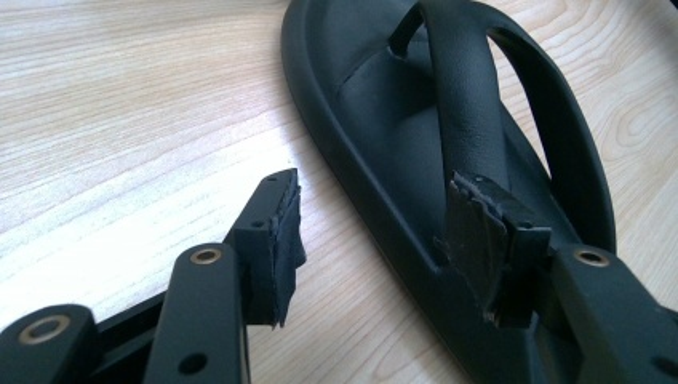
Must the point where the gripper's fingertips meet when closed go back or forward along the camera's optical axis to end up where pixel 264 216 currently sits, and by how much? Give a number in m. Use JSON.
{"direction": "back", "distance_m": 0.032}

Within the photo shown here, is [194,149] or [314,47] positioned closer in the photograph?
[194,149]

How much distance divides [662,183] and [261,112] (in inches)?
12.17

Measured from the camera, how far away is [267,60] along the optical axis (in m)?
0.179

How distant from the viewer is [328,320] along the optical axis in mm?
146

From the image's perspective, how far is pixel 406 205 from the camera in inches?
6.22

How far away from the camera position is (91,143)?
137 mm

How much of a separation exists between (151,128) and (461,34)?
0.446 feet

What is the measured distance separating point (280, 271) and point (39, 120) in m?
0.123

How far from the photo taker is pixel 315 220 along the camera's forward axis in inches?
6.25

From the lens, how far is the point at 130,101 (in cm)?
14.8

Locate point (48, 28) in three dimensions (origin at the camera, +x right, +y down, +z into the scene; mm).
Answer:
(-123, -70, 146)

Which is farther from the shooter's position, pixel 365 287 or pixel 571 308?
pixel 365 287

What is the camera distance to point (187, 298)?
60 mm

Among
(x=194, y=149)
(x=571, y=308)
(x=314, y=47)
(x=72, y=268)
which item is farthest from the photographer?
(x=314, y=47)

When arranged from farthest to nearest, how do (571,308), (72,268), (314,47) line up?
(314,47)
(72,268)
(571,308)

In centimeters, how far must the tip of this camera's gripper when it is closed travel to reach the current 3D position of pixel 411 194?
5.8

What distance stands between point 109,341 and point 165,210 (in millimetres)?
82

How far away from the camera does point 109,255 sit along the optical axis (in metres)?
0.126

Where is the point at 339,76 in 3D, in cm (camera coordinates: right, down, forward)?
(0.0, -5.8, 17.3)

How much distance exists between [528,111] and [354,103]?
144mm

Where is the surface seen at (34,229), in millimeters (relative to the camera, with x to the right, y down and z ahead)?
(-107, 13, 121)

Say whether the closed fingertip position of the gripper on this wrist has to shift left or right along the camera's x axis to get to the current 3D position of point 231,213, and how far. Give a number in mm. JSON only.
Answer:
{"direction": "left", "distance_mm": 56}

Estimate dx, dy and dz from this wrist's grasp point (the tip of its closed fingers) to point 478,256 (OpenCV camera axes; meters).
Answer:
(0.025, 0.014, -0.024)

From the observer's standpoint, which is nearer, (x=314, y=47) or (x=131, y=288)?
(x=131, y=288)

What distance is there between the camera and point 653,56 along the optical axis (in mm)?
338

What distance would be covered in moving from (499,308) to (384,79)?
13.5 cm
